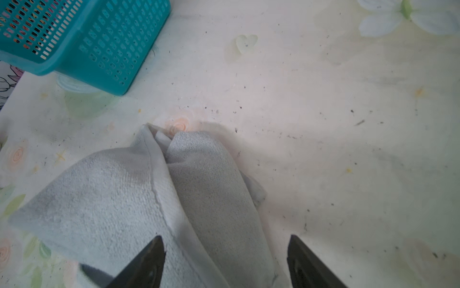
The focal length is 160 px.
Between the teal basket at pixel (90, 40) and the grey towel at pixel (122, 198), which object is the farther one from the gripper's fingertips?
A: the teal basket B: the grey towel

A

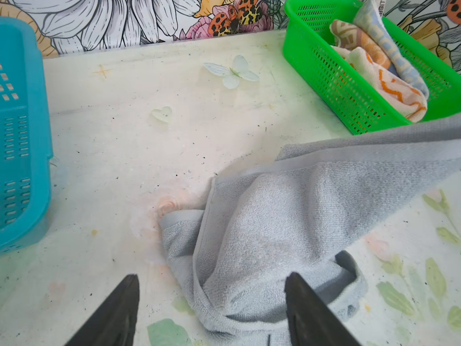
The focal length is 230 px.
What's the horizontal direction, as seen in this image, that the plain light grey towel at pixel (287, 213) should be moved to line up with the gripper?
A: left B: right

A

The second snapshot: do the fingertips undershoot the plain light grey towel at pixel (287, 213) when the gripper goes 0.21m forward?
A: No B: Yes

A

